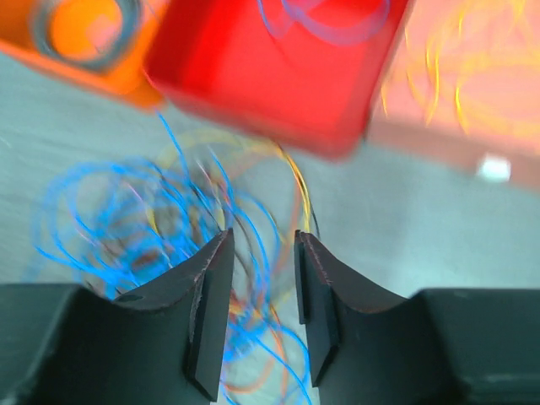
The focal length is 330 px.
Query: Is the gripper's aim off the red tray @ 299,90 by no more than 2.3cm? (Y/N)
Result: N
Query: Which side would I find the orange tray @ 83,24 on relative to my fingers, left or right?
Result: Left
